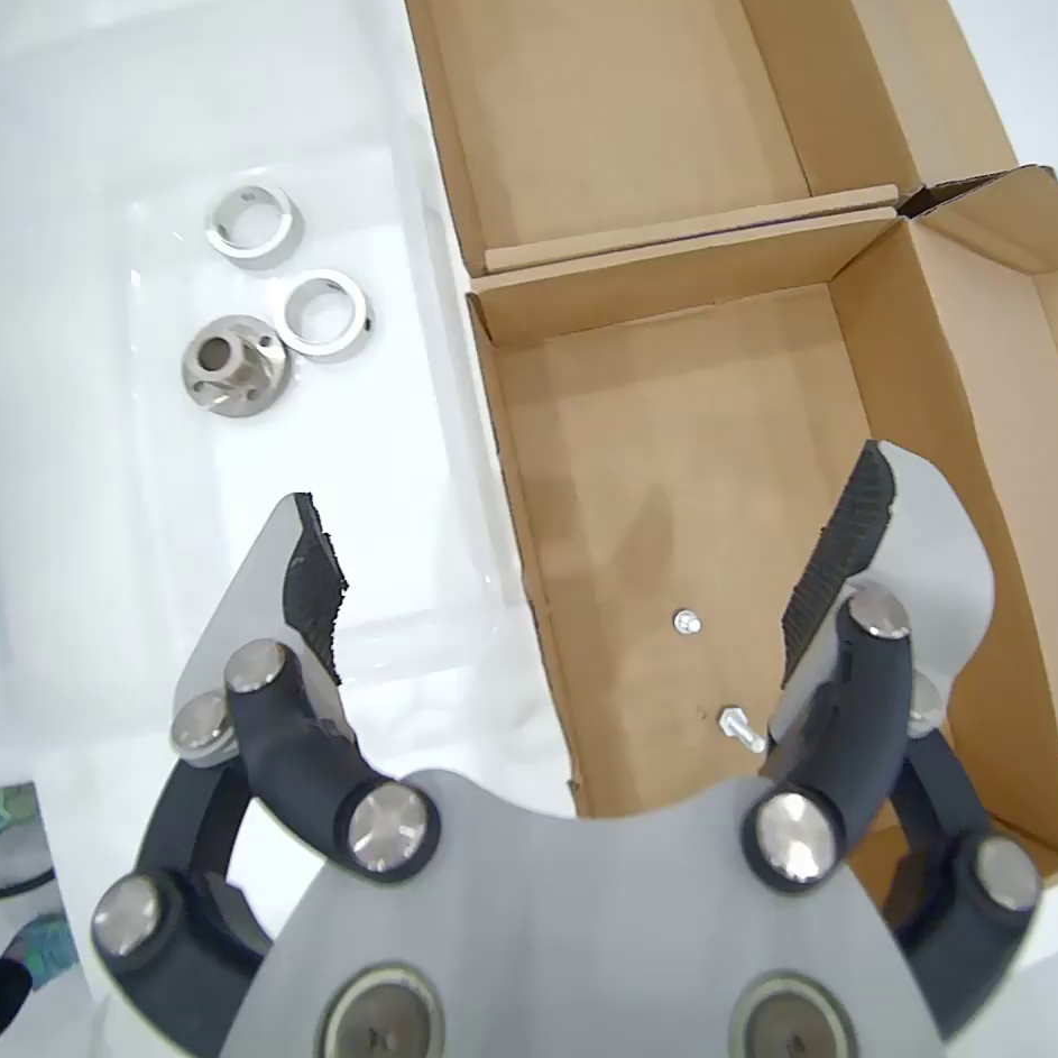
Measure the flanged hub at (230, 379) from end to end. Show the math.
True span ≈ 5.5 cm
Opposite edges: (214, 412), (260, 320)
Span in the image = √((260 − 214)² + (412 − 320)²) = 103 px
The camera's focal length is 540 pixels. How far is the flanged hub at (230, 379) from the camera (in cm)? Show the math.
Depth = focal length × true span / span in the image = 540 × 5.5 / 103 = 28.8 cm
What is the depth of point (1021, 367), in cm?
31.0
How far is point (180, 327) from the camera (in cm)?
29.8
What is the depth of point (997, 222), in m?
0.282
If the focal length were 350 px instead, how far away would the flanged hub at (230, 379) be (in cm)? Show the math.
Depth = focal length × true span / span in the image = 350 × 5.5 / 103 = 18.7 cm
